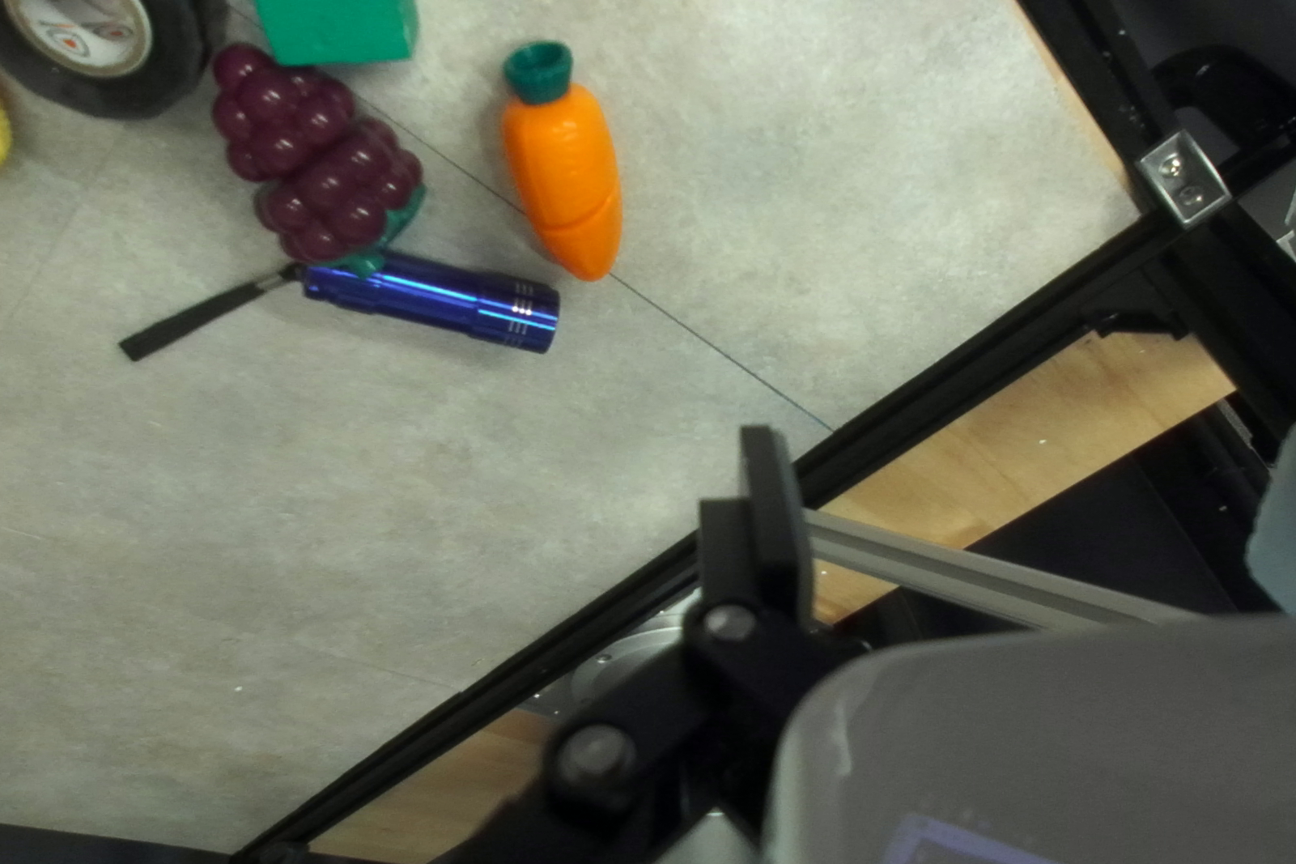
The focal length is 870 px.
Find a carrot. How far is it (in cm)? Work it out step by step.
Location: (558, 141)
Edge pixels: (528, 45), (598, 278)
Apparent size = sqrt((598 - 528)^2 + (278 - 45)^2) = 243 px
Actual size ≈ 7.8 cm
Distance from the camera = focal length * actual size / apparent size = 870 * 7.8 / 243 = 27.9 cm
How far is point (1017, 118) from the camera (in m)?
0.31
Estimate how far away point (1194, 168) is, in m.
0.33
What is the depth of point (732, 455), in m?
0.43
